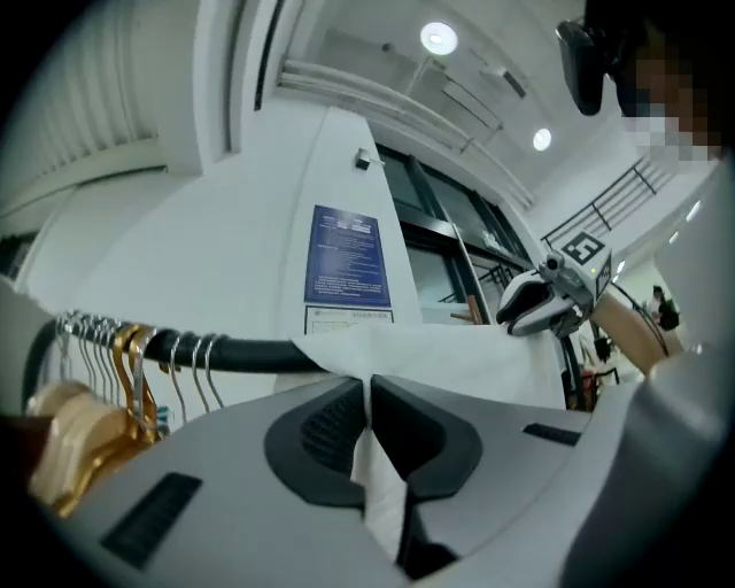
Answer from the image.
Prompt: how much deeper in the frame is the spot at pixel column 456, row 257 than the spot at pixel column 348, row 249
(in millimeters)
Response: 944 millimetres.

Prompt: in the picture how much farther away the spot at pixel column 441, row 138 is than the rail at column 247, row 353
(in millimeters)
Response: 2291 millimetres.

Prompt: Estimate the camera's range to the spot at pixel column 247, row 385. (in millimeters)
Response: 364 millimetres.

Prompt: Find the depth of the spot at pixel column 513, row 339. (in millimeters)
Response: 175 millimetres.

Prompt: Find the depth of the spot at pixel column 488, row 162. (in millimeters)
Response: 2723 millimetres.

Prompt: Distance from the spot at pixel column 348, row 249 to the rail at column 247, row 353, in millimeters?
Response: 595 millimetres.

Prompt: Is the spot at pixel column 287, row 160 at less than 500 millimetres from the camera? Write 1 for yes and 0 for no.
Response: 0

